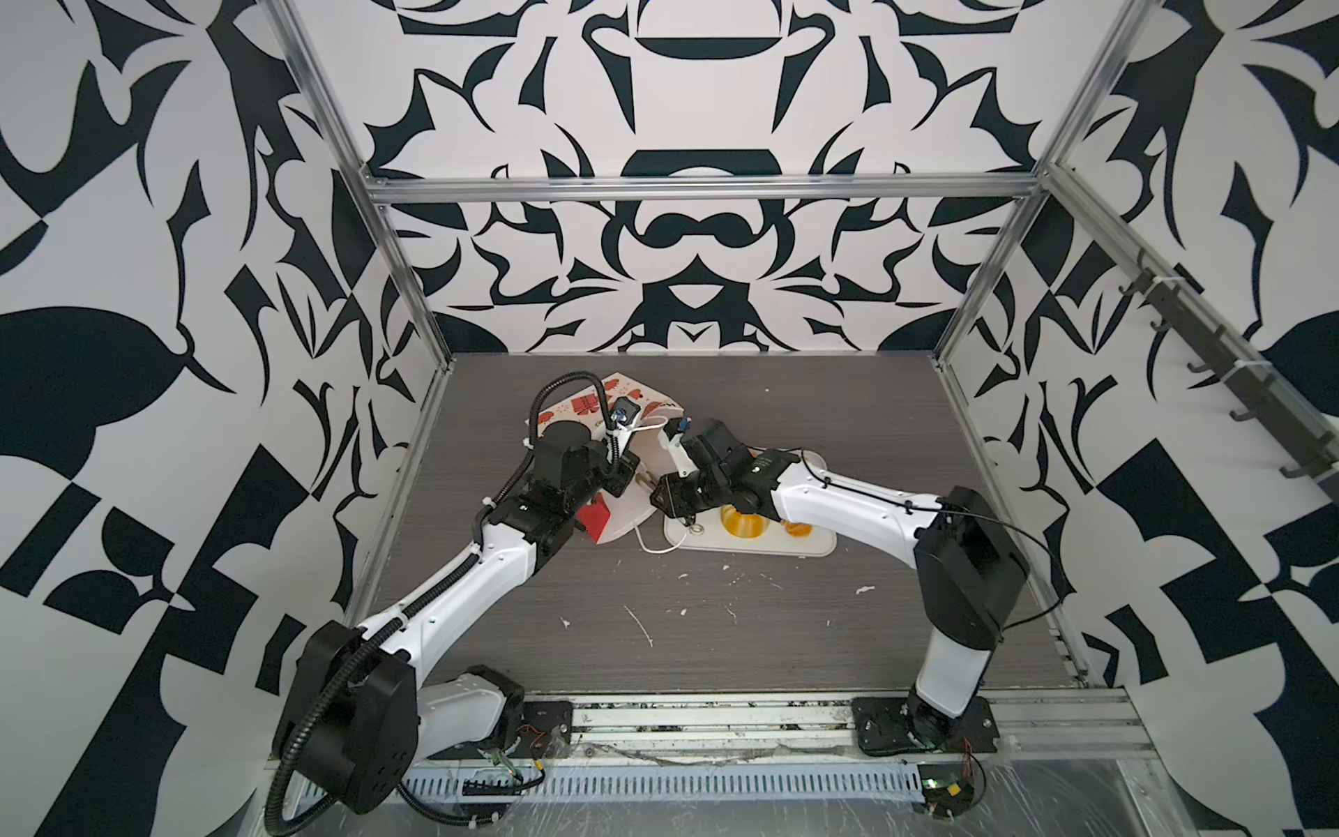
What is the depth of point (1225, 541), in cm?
64.0
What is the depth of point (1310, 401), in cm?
55.6
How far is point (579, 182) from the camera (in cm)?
96.7
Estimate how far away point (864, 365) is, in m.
1.27
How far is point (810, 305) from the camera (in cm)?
118.0
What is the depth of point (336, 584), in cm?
89.4
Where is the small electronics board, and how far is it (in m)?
(951, 785), 0.712 m
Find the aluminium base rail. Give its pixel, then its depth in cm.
(1100, 727), 76.9 cm
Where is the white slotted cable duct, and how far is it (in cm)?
(421, 785), 71.1 cm
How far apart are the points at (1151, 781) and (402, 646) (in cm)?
97.0
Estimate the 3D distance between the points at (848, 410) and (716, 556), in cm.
46.9
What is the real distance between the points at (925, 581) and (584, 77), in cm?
84.2
